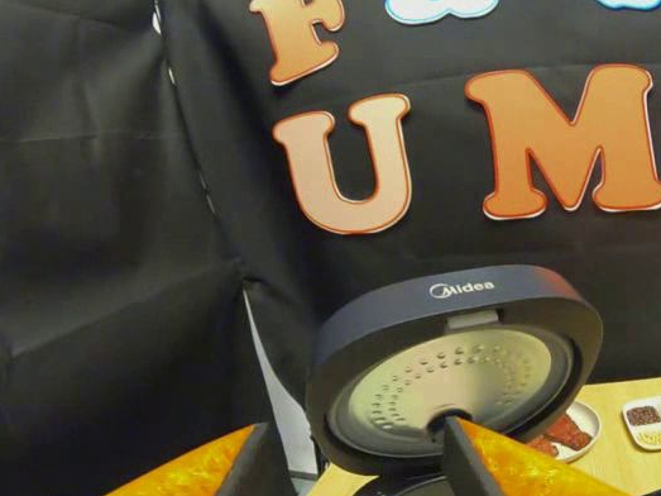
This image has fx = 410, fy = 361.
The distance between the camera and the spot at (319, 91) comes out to 0.812 meters.
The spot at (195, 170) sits 1.026 meters from the camera.
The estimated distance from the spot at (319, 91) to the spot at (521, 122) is 0.425 meters.
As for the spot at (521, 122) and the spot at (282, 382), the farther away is the spot at (282, 382).
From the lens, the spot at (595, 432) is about 0.522 meters away.
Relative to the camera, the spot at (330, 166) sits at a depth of 0.840 meters.
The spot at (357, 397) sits 0.286 meters from the camera.
